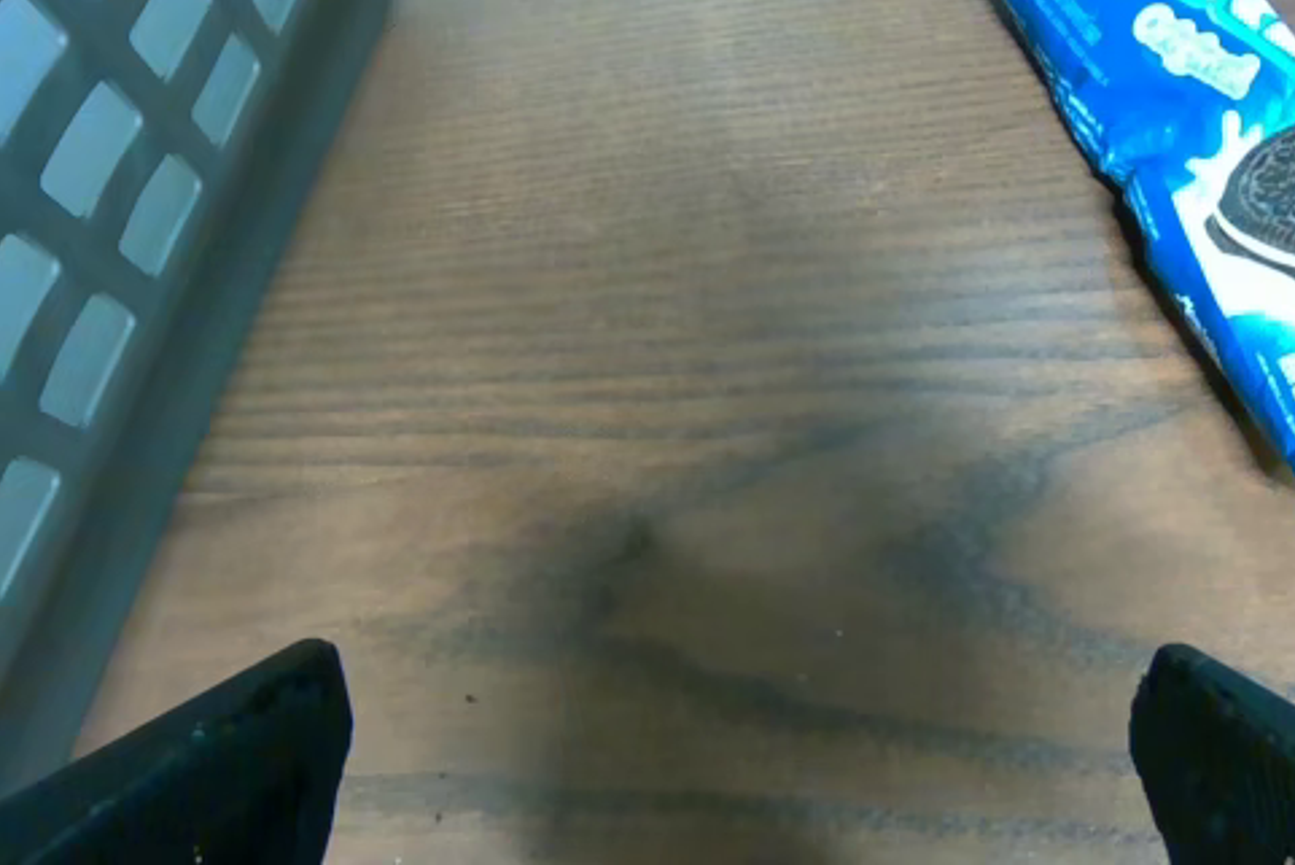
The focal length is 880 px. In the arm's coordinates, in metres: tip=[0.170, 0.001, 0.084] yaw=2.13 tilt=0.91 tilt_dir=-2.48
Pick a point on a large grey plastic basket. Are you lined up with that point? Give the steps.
Large grey plastic basket: at (119, 39)
Going straight down, the gripper lands at: (784, 741)
Error right in the picture ≈ -0.123 m
Error up in the picture ≈ 0.120 m
Picture right, in the arm's axes = (cos(yaw), sin(yaw)) = (cos(2.13), sin(2.13)) = (-0.531, 0.848)
Picture up, in the arm's axes = (-sin(yaw), cos(yaw)) = (-0.848, -0.531)
Move = error right × picture right + error up × picture up = -0.123 × (-0.531, 0.848) + 0.120 × (-0.848, -0.531) = (-0.036, -0.168) m
New position = tip + move = (0.170, 0.001) + (-0.036, -0.168) = (0.134, -0.167) m
Length of the move = √((-0.036)² + (-0.168)²) = 0.172 m
Lined up (within 0.02 m)? 0.172 ≥ 0.02, so no
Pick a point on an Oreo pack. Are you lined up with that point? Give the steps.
Oreo pack: at (1215, 122)
Going straight down, the gripper lands at: (784, 741)
Error right in the picture ≈ 0.100 m
Error up in the picture ≈ 0.126 m
Picture right, in the arm's axes = (cos(yaw), sin(yaw)) = (cos(2.13), sin(2.13)) = (-0.531, 0.848)
Picture up, in the arm's axes = (-sin(yaw), cos(yaw)) = (-0.848, -0.531)
Move = error right × picture right + error up × picture up = 0.100 × (-0.531, 0.848) + 0.126 × (-0.848, -0.531) = (-0.160, 0.018) m
New position = tip + move = (0.170, 0.001) + (-0.160, 0.018) = (0.010, 0.019) m
Length of the move = √((-0.160)² + 0.018²) = 0.161 m
Lined up (within 0.02 m)? 0.161 ≥ 0.02, so no
